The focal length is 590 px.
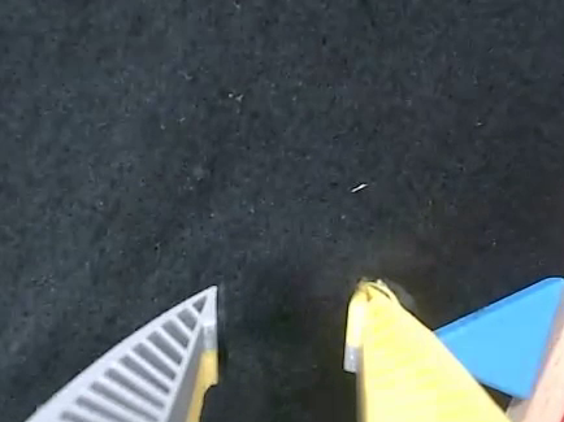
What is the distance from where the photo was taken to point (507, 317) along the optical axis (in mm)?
157

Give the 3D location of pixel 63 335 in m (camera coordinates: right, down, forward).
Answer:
(-0.054, 0.031, 0.145)

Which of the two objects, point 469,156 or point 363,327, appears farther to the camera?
point 469,156

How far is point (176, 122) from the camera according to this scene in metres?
0.153

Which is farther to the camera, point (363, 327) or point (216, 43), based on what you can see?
point (216, 43)

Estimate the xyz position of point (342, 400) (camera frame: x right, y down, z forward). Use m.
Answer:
(0.016, 0.049, 0.155)

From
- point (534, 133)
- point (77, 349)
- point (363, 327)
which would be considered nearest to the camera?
point (363, 327)

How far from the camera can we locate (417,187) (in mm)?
161

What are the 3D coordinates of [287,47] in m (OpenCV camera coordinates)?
(0.002, -0.044, 0.159)

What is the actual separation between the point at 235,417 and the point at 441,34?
0.117 metres

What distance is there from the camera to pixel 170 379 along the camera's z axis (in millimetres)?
105

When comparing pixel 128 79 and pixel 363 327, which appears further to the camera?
pixel 128 79

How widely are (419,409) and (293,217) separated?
0.227ft

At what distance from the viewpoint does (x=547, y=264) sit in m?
0.166

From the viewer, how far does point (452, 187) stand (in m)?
0.163

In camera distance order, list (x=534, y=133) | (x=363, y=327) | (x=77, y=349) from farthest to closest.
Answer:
(x=534, y=133), (x=77, y=349), (x=363, y=327)

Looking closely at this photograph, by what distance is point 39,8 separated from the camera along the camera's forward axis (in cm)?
14.9

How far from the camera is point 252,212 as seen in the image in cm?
15.4

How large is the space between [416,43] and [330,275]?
0.068 m

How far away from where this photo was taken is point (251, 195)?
15.4 cm

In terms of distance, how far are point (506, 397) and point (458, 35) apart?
0.100 metres

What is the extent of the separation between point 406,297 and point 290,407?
0.042 meters

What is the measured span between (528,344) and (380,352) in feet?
0.207
